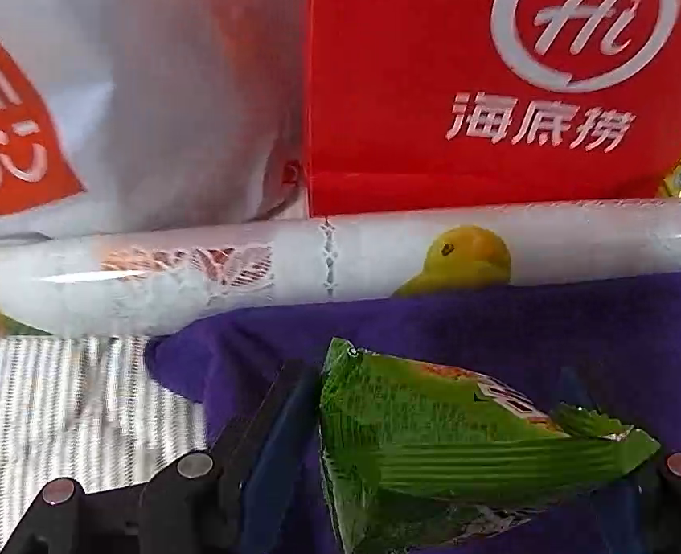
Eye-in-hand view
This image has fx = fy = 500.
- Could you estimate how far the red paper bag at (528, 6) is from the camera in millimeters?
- 160 millimetres
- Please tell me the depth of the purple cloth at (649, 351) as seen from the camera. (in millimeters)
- 239 millimetres
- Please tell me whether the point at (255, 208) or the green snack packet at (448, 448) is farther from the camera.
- The point at (255, 208)
